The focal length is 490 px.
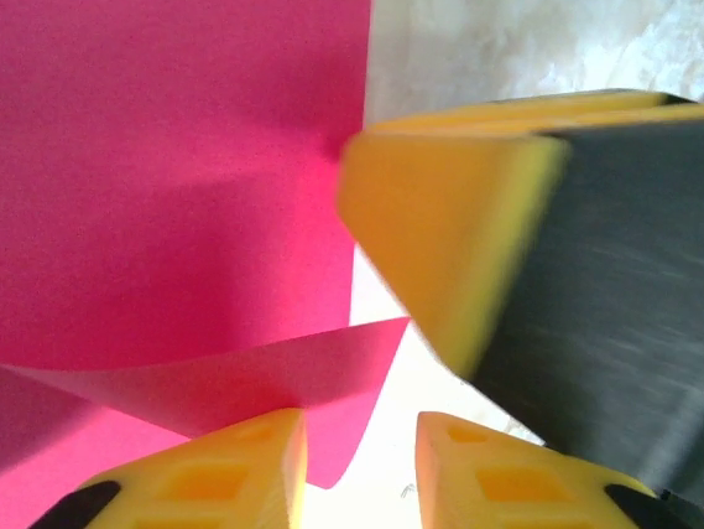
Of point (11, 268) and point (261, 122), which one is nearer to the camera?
point (11, 268)

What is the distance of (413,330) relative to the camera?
17.0 cm

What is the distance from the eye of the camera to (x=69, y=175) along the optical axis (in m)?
0.078

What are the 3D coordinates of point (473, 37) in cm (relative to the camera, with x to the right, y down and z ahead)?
(3.5, -6.6, 14.0)

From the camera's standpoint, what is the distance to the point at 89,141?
0.078m

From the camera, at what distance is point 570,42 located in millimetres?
185

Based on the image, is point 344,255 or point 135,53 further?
point 344,255

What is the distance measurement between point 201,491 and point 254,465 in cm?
1.1

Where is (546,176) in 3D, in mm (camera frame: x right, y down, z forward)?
(20, -9, 49)

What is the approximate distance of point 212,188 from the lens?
0.096 metres

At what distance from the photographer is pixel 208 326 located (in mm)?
107

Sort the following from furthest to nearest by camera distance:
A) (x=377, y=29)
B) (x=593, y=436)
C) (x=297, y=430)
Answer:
1. (x=377, y=29)
2. (x=297, y=430)
3. (x=593, y=436)

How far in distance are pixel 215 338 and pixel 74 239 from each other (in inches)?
1.51

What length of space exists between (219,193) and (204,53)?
2.6cm

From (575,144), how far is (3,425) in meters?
0.096

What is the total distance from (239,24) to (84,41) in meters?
0.027

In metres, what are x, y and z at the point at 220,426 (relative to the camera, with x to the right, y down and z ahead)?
(-0.029, 0.035, 0.107)

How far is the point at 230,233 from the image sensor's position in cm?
10.3

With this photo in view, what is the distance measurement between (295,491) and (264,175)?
0.062 meters

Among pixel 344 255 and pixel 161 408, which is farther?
pixel 344 255

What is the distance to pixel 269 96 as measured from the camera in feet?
0.322

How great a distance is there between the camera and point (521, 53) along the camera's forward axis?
16.2 cm

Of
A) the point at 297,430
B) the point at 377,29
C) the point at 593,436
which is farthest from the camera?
the point at 377,29
